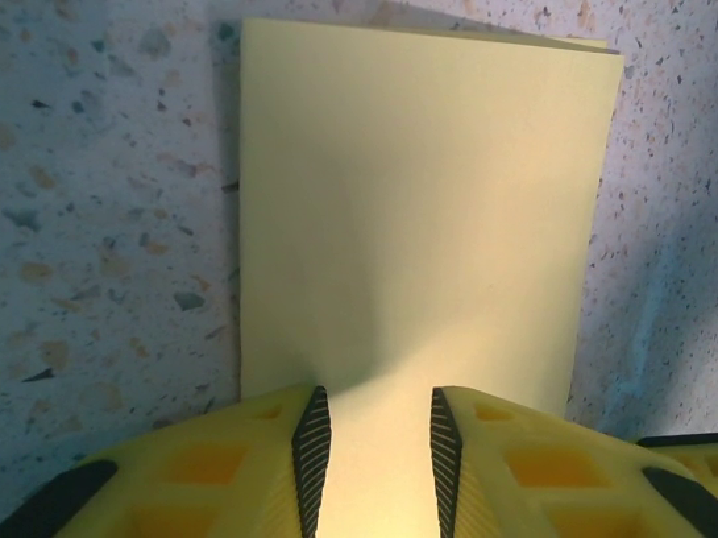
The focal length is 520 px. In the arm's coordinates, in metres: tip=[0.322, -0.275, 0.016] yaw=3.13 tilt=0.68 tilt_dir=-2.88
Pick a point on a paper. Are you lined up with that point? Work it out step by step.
Paper: at (420, 168)
Where the gripper would land if lowered straight down: (356, 392)
Gap right in the image ≈ 0.014 m
Gap up in the image ≈ 0.042 m
Image right, in the arm's axes = (cos(yaw), sin(yaw)) = (cos(3.13), sin(3.13)) = (-1.000, 0.012)
Image up, in the arm's axes = (-sin(yaw), cos(yaw)) = (-0.012, -1.000)
Move = gap right · image right + gap up · image up = 0.014 · (-1.000, 0.012) + 0.042 · (-0.012, -1.000) = (-0.015, -0.042) m
Target = tip + move = (0.322, -0.275) + (-0.015, -0.042) = (0.307, -0.317) m
Length of the move = √((-0.015)² + (-0.042)²) = 0.045 m
Lined up (within 0.02 m)? 0.045 ≥ 0.02, so no
